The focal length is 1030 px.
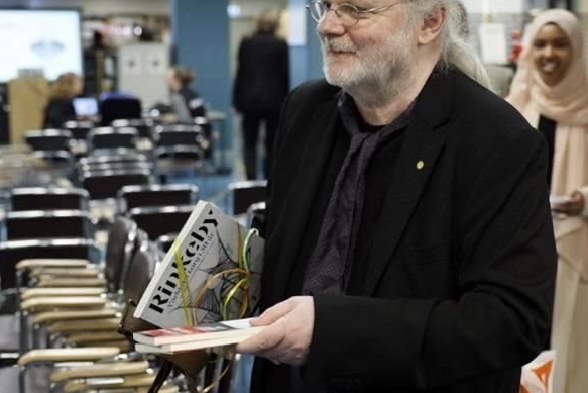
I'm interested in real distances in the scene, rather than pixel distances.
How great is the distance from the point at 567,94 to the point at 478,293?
7.90ft

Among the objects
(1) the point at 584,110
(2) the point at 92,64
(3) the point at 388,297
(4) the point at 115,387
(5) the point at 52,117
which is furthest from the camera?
(2) the point at 92,64

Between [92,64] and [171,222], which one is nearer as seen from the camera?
[171,222]

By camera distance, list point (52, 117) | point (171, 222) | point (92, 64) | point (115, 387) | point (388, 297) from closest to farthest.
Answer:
point (388, 297) < point (115, 387) < point (171, 222) < point (52, 117) < point (92, 64)

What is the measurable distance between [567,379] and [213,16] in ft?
34.0

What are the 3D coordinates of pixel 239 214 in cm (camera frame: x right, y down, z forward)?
(-31, 10, 584)

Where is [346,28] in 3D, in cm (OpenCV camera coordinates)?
(8, -25, 153)

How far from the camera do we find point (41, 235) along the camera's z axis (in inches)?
192

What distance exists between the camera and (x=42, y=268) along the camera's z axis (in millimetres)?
3996

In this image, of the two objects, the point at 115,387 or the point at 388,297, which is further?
the point at 115,387

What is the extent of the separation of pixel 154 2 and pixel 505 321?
22.7m

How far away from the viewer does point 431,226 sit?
1481 millimetres

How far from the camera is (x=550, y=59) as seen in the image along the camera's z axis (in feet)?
12.1

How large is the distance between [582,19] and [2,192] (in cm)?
476

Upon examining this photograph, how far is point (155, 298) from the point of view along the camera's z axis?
151cm

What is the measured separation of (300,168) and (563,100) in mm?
2235

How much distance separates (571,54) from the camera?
145 inches

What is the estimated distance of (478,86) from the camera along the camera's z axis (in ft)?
5.26

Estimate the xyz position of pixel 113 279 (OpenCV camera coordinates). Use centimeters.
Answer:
(-70, 32, 393)

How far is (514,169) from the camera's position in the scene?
1475 mm

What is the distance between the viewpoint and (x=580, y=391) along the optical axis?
377cm

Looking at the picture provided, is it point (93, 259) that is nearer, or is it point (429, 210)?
point (429, 210)

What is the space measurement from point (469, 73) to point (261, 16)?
8.98 meters
